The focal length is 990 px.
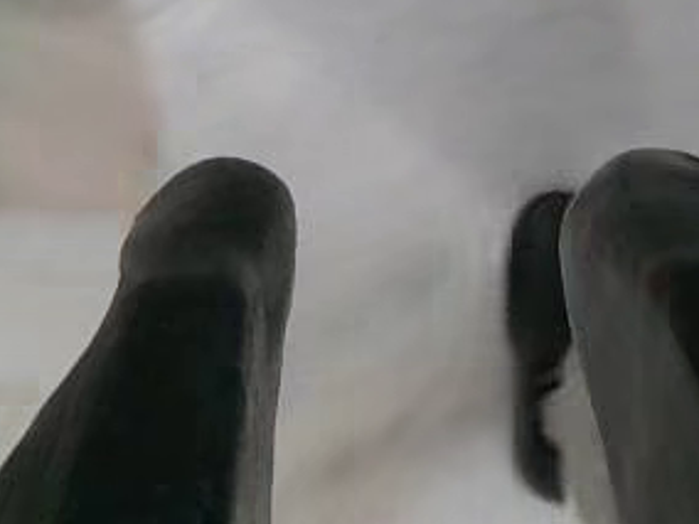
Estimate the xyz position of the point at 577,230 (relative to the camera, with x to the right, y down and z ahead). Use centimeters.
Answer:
(2.3, -0.3, 10.1)

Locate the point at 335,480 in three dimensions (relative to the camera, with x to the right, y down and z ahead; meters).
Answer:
(-0.008, 0.137, 0.641)

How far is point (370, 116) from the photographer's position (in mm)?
629

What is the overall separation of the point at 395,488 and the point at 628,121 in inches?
10.84

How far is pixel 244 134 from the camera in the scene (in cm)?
63.2

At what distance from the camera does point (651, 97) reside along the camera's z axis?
0.626 m

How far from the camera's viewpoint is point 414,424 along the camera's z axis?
2.092ft

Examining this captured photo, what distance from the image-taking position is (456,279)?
2.078 ft

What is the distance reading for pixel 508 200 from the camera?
63.1 cm

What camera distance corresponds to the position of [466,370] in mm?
635

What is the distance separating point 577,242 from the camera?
10.2 cm

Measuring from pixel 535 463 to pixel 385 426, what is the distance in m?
0.097

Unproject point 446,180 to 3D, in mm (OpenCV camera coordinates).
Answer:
(62, -52, 631)

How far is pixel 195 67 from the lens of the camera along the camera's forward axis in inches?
24.80
